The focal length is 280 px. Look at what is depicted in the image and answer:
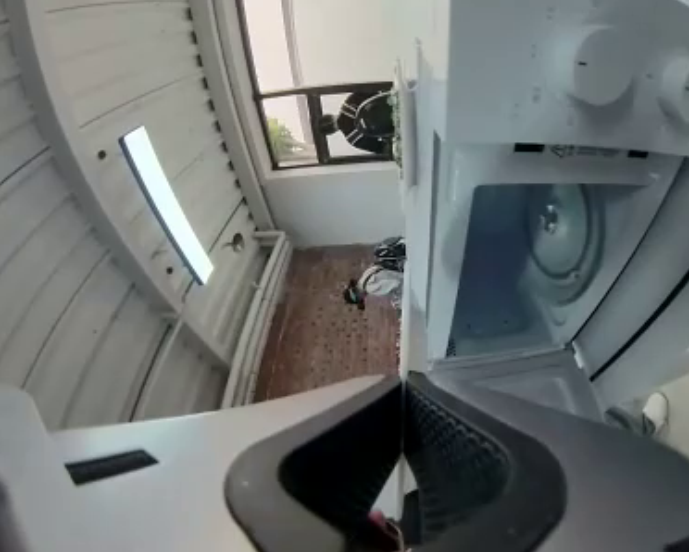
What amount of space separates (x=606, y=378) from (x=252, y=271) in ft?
13.007

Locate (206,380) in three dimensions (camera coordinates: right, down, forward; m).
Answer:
(-1.403, 1.047, 2.756)

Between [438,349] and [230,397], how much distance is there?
102.89 inches

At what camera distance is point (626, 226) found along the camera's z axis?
0.195 m

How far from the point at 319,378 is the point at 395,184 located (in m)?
2.443

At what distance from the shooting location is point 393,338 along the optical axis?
3.028m

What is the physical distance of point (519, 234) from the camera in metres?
0.420

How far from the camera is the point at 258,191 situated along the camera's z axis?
3561 mm

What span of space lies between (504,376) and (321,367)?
2.791m

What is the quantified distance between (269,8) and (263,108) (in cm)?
114.8

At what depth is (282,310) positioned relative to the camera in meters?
3.608

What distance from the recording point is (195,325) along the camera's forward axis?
7.786ft

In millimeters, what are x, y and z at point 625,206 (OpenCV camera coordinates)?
(280, -66, 189)

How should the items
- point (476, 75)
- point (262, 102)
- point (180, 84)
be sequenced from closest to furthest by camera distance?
point (476, 75) < point (180, 84) < point (262, 102)

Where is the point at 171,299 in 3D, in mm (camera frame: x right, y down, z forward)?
(-1330, 192, 2093)

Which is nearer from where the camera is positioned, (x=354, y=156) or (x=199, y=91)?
(x=199, y=91)

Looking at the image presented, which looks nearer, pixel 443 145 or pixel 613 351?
pixel 443 145

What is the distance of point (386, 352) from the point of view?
2.927m

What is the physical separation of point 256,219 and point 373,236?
5.444 feet

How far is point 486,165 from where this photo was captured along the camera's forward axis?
16.3 cm

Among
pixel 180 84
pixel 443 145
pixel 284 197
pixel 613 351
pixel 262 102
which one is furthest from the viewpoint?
pixel 284 197

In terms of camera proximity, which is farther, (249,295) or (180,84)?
(249,295)

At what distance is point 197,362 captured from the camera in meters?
2.654
